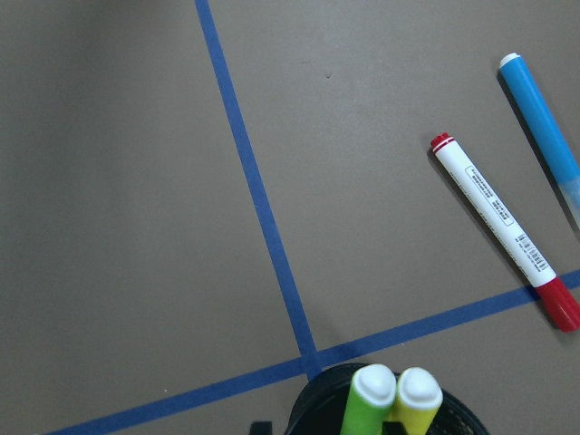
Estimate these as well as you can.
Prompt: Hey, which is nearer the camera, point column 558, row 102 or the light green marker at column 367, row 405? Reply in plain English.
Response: That would be the light green marker at column 367, row 405.

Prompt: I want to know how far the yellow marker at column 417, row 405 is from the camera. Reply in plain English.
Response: Roughly 14.6 centimetres from the viewpoint.

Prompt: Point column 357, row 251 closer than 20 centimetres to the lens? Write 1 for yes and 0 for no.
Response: 0

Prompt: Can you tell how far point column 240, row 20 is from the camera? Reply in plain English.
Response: Approximately 32.0 centimetres.

